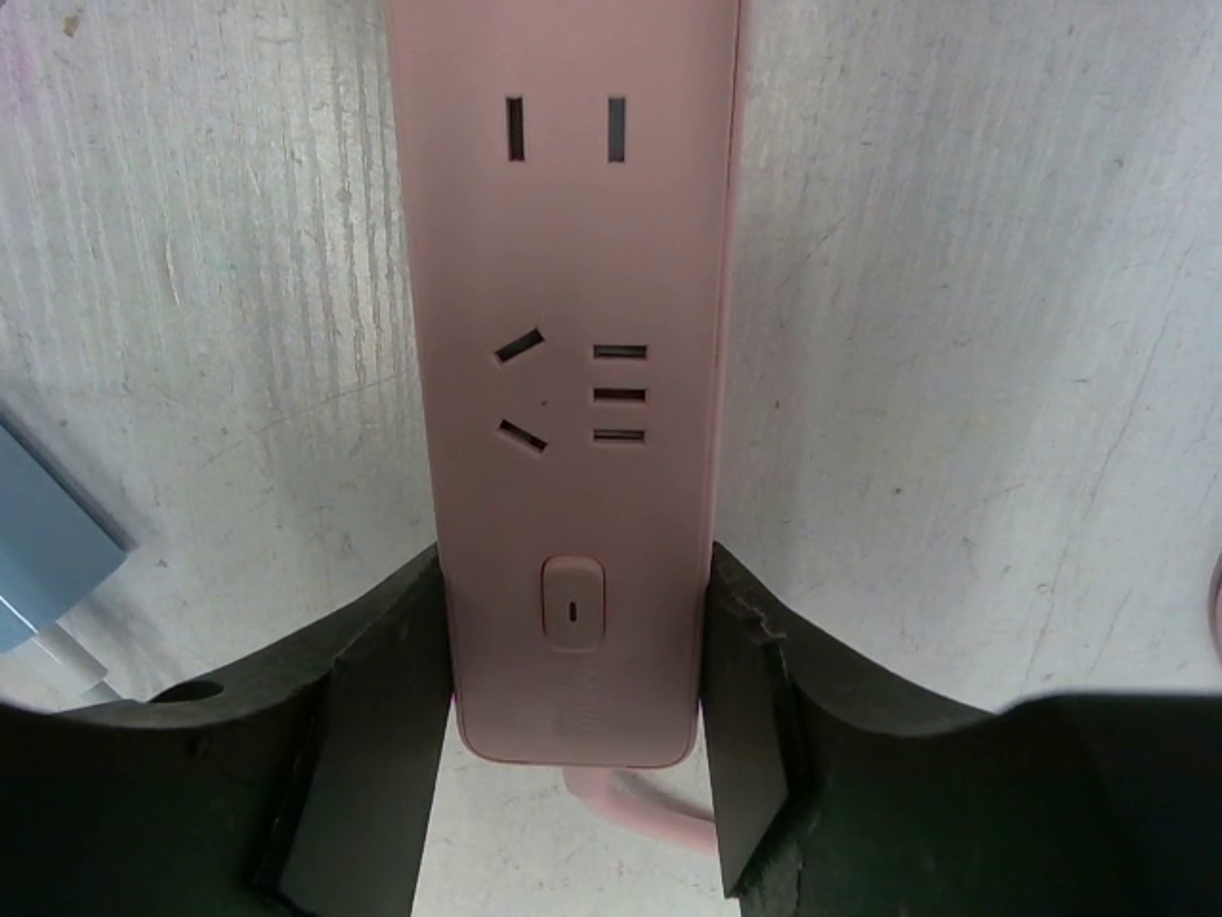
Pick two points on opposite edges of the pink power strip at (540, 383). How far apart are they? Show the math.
Real size ≈ 4.3 cm
Edges: (422, 383), (720, 383)
Apparent size = 720 - 422 = 298 px
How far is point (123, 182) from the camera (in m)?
0.12
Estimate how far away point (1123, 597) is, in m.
0.16
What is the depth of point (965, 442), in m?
0.14
